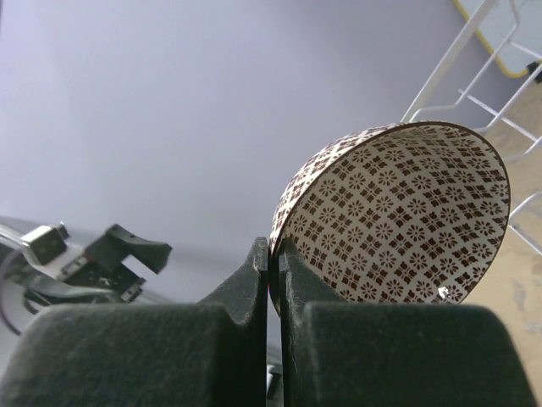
Taking the surface at (x=400, y=280) as the reference, how far behind it is the surface at (x=515, y=282) in depth?
18.9 cm.
Less than 90 cm from the camera: is that where the surface at (x=382, y=77) is?
Yes.
What is the depth value of the surface at (x=60, y=79)?
69.3 cm.
Compute the depth of the surface at (x=352, y=387) in camera coordinates.
3.0 cm.
camera to the surface at (x=123, y=194) distance pls
78.4 cm.
Please tell me the depth of the surface at (x=457, y=74) as seen from the camera.
56.4 cm.
